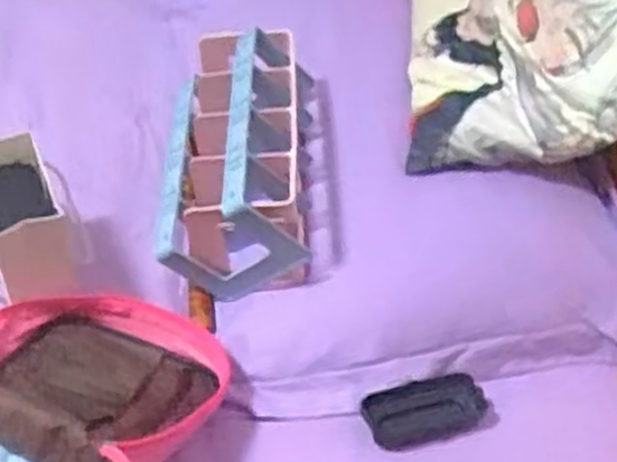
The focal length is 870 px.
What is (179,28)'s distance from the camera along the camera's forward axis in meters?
1.32

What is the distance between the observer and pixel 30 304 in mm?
844

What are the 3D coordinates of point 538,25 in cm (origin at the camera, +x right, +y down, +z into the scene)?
(22.6, -20.3, 89.4)

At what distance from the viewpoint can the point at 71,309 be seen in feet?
2.83

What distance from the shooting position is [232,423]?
31.97 inches

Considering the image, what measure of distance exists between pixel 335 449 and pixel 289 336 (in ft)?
0.42

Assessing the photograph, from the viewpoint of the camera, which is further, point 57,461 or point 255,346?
point 255,346

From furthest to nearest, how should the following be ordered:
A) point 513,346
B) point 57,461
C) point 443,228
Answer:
1. point 443,228
2. point 513,346
3. point 57,461

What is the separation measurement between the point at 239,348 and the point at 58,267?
0.711 feet

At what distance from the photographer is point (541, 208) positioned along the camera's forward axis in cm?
89.5

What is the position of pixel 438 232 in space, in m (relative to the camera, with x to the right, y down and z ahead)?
(0.134, 0.002, 0.918)

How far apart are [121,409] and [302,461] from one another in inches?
6.74

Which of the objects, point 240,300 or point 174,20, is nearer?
point 240,300

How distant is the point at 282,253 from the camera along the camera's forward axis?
2.799 feet

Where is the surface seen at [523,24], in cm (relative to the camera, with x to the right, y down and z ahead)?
(21.5, -20.7, 90.5)

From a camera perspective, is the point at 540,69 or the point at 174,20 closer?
the point at 540,69

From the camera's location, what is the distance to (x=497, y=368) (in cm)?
84.2

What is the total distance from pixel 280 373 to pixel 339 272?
4.79 inches

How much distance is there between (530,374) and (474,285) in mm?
102

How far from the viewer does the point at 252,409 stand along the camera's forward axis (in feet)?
2.68

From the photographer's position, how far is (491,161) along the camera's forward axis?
0.91 metres

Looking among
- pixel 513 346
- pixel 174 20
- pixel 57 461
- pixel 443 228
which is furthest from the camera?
pixel 174 20

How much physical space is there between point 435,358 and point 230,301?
0.709 feet
